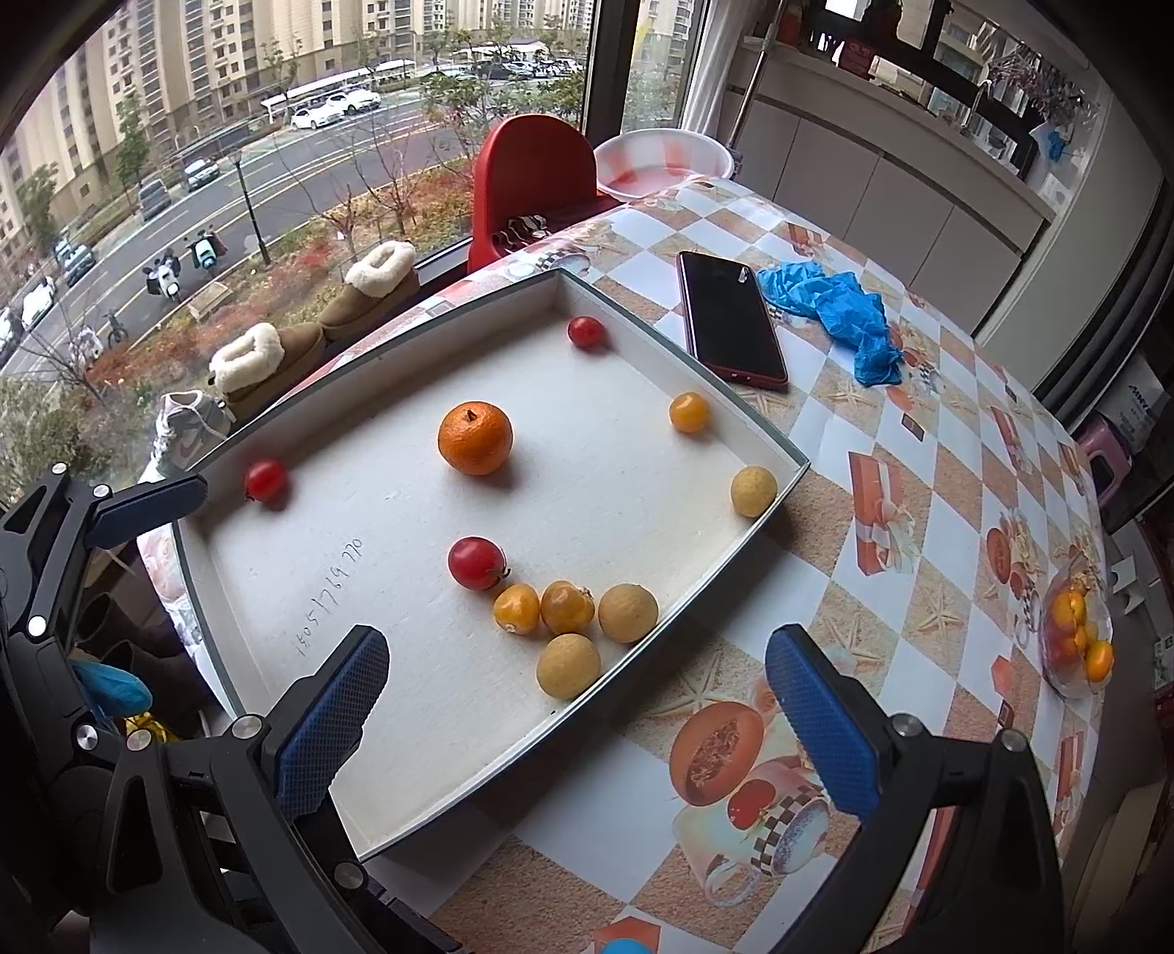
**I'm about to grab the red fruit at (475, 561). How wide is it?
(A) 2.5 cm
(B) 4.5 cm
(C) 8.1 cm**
(A) 2.5 cm

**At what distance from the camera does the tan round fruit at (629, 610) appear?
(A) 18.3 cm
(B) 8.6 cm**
(A) 18.3 cm

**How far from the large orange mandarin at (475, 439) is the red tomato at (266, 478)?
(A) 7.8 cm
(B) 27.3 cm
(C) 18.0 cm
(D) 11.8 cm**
(D) 11.8 cm

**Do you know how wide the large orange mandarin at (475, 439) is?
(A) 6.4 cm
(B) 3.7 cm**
(B) 3.7 cm

